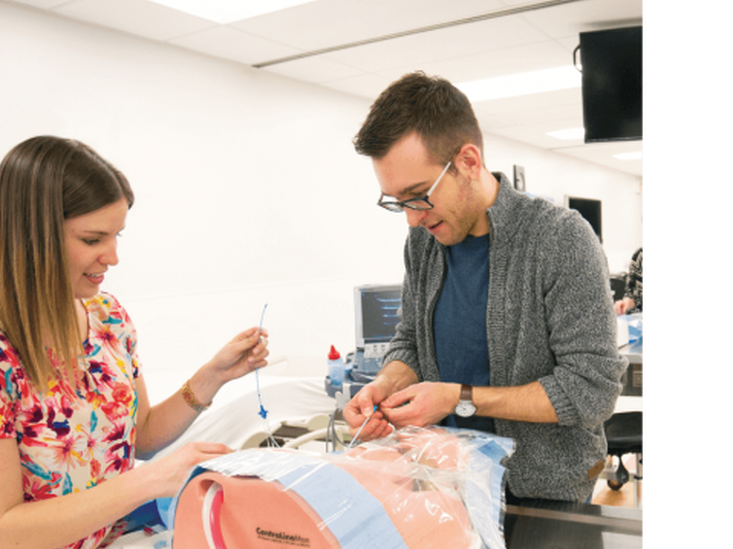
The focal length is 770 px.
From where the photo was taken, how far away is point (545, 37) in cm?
564

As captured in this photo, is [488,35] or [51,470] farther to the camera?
[488,35]

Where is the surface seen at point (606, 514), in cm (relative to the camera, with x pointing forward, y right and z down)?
(144, 44, 44)

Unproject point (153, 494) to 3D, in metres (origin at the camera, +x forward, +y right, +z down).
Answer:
(1.08, -0.31, 0.32)

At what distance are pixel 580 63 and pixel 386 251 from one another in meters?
2.86

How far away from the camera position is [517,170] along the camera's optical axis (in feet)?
25.2

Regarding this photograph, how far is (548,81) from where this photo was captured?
277 inches

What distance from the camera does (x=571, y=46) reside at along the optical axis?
19.4 ft

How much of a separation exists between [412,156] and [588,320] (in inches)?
19.1

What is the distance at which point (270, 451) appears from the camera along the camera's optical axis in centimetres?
105

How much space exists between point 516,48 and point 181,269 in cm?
287

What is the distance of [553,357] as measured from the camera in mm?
1600

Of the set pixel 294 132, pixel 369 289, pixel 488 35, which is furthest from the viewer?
pixel 294 132

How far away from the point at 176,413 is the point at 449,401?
604mm

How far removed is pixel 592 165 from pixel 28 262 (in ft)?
40.9

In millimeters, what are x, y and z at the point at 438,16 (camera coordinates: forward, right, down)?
(4933, 422, -1561)

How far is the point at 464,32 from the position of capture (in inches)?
210

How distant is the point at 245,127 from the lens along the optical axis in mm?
5955

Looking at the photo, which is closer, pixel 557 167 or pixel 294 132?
pixel 294 132

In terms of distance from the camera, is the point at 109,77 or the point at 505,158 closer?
the point at 109,77

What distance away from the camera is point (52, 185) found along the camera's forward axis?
131 cm

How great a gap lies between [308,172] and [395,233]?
1.94 meters

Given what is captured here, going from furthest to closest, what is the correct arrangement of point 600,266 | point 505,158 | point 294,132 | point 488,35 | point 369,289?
1. point 505,158
2. point 294,132
3. point 488,35
4. point 369,289
5. point 600,266
